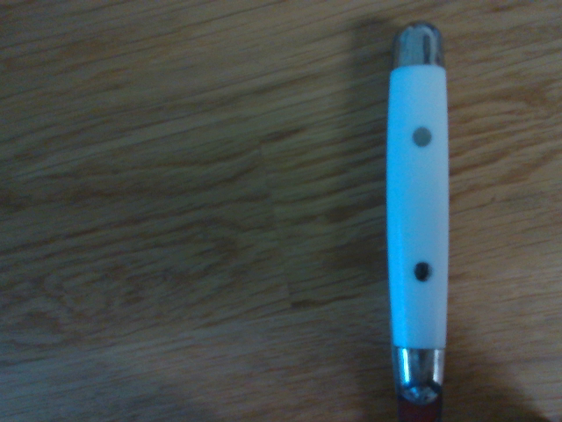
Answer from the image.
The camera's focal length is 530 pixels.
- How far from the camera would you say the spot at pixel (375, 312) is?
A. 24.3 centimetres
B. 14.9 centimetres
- B
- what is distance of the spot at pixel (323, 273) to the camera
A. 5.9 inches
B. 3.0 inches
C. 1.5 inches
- A
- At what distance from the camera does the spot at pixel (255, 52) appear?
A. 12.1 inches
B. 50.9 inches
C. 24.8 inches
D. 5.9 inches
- D
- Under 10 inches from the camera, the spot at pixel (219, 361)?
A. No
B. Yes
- B
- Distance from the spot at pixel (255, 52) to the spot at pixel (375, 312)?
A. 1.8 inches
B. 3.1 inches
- B
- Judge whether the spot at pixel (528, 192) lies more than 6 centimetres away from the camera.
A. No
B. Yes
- B
